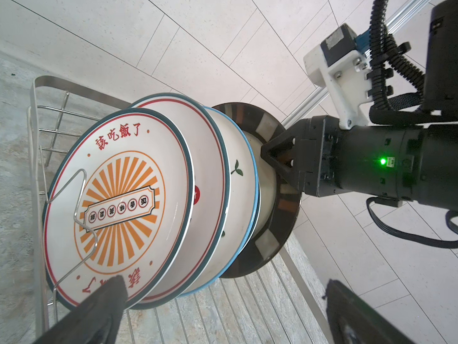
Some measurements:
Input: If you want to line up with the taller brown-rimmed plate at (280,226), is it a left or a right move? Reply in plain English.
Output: With respect to the fingers, the taller brown-rimmed plate at (280,226) is located on the right.
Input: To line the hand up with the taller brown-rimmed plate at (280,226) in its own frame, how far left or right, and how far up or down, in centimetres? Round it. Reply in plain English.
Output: The sideways and vertical offset from the gripper's axis to the taller brown-rimmed plate at (280,226) is 7 cm right and 9 cm down.
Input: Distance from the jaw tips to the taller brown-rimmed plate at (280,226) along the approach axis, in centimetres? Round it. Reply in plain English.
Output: The axial distance from the jaws to the taller brown-rimmed plate at (280,226) is 13 cm.
